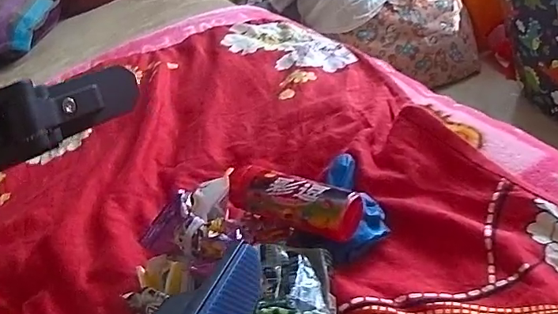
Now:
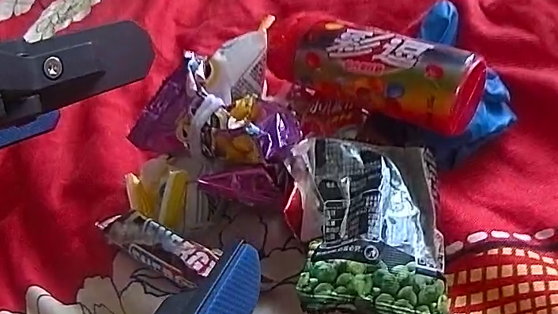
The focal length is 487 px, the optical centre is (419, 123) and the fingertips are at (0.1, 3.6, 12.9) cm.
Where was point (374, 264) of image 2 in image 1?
[293, 310]
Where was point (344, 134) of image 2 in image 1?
[278, 242]
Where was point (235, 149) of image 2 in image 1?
[213, 249]
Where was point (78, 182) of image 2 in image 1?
[99, 270]
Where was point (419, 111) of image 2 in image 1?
[321, 227]
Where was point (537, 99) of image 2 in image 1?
[403, 217]
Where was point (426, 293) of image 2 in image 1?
out of view
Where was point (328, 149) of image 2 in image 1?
[268, 250]
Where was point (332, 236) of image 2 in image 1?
[270, 297]
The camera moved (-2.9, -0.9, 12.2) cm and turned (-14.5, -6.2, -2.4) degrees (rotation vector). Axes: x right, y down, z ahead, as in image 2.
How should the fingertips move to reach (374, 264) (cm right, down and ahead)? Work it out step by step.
In image 1: (293, 310)
Lens distortion: too large to triangulate
Estimated depth ≈ 14.0 cm
Right of the camera = (x - centre x) * depth / focal length = (374 - 419) * 14.0 / 487 = -1.3 cm
Down from the camera = (y - centre y) * depth / focal length = (264 - 123) * 14.0 / 487 = 4.1 cm
Offset = (right, down, depth) - fingertips = (-1.3, 4.1, 14.0) - (0.1, 3.6, 12.9) = (-1.4, 0.5, 1.1) cm
Between the fingers? maybe
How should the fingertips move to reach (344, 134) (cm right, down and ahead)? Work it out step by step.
In image 1: (278, 242)
Lens distortion: too large to triangulate
Estimated depth ≈ 19.7 cm
Right of the camera = (x - centre x) * depth / focal length = (344 - 419) * 19.7 / 487 = -3.0 cm
Down from the camera = (y - centre y) * depth / focal length = (134 - 123) * 19.7 / 487 = 0.4 cm
Offset = (right, down, depth) - fingertips = (-3.0, 0.4, 19.7) - (0.1, 3.6, 12.9) = (-3.1, -3.2, 6.8) cm
Between the fingers? no
